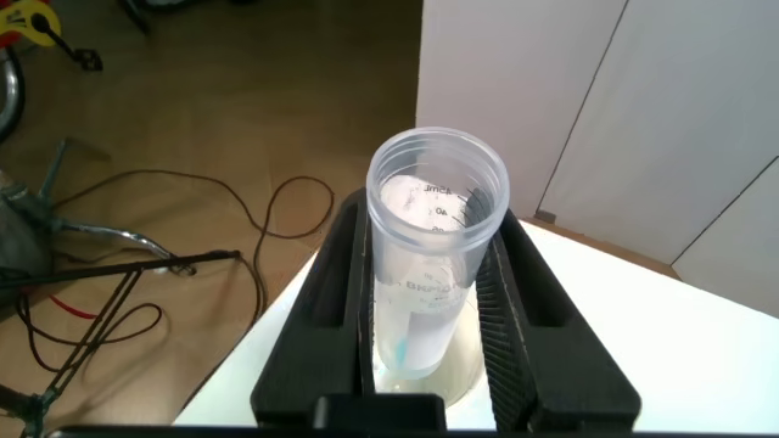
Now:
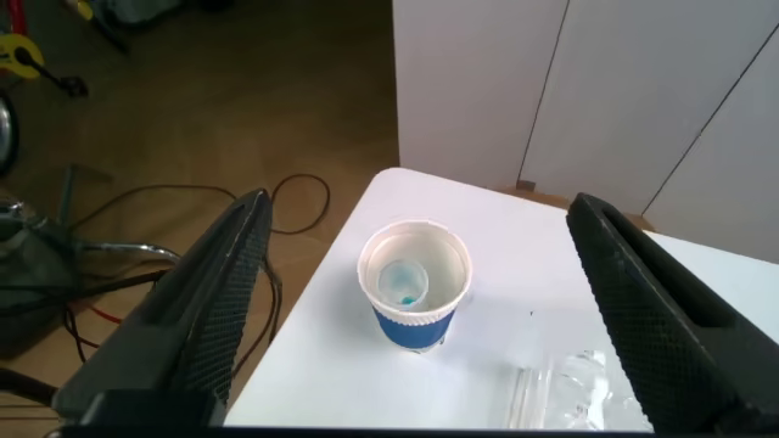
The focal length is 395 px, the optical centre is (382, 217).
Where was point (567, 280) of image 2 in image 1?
[626, 365]
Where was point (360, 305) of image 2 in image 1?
hidden
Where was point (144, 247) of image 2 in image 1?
[126, 234]
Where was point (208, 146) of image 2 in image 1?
[214, 136]
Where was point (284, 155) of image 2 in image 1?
[291, 154]
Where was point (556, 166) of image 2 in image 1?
[582, 200]
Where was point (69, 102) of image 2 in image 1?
[81, 76]
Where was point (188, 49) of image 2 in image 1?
[209, 36]
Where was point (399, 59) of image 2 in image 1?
[424, 62]
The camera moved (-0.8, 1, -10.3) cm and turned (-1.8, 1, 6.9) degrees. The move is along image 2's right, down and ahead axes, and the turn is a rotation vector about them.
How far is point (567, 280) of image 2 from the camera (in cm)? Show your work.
Match in image 1: (626, 365)
Lens distortion: small
Without the rotation = (626, 365) rotated by (1.8, -1, -6.9) degrees = (629, 320)
Shift in x = 629 − 567 = 62 px
Pixels from centre = 629 − 382 = 247 px
Depth = (focal length × move right − pixels from centre × move ahead) / shift = (395 × (-0.8) − 247 × (-10.3)) / 62 = (-316 − (-2544.1)) / 62 = 2228.1 / 62 = 35.9 cm
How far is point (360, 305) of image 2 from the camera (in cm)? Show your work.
Match in image 1: hidden, so can't triangulate
Depth by eye ≈ 35.3 cm
